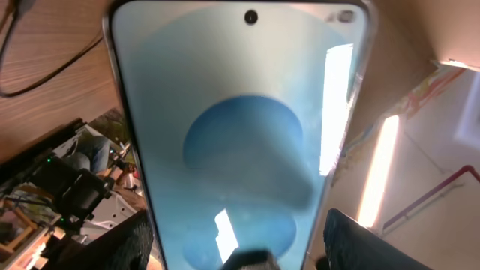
In this camera frame, the fingers aim at the phone near x=235, y=70 once they move up.
